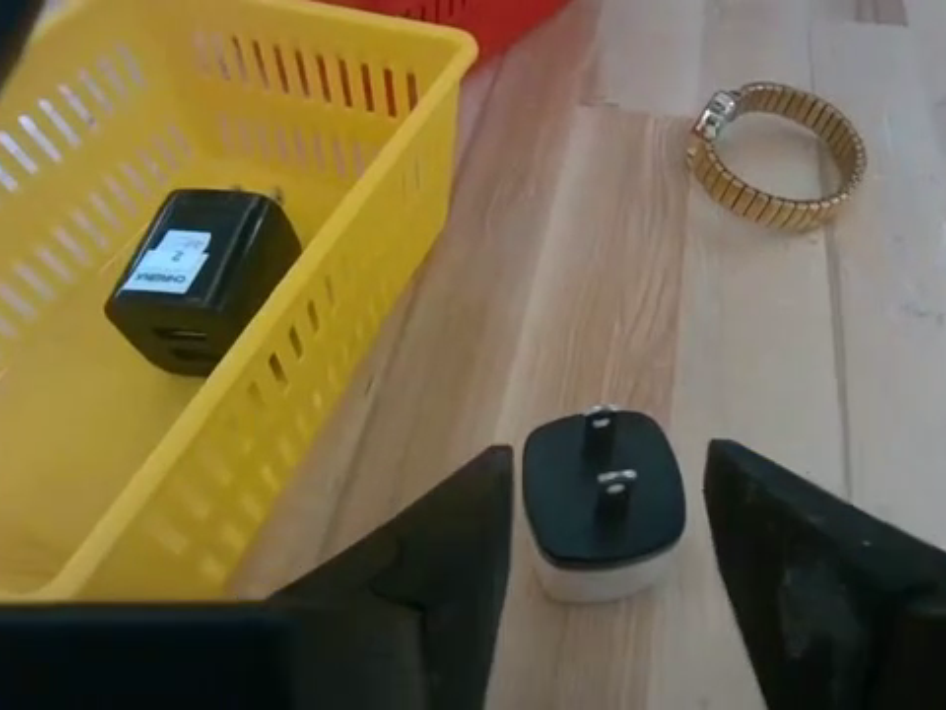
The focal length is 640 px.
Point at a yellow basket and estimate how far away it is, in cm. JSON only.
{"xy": [113, 464], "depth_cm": 15.6}
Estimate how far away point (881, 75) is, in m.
0.25
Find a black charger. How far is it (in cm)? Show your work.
Position in the image: (219, 249)
Edges: (140, 349), (258, 193)
Apparent span = sqrt((258 - 140)^2 + (349 - 193)^2) = 196 px
Actual span: about 4.8 cm
Distance = focal length * actual span / apparent span = 640 * 4.8 / 196 = 15.7 cm
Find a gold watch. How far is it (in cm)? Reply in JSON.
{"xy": [797, 215], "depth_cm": 19.7}
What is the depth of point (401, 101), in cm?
17.7
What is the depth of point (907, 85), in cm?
24.6
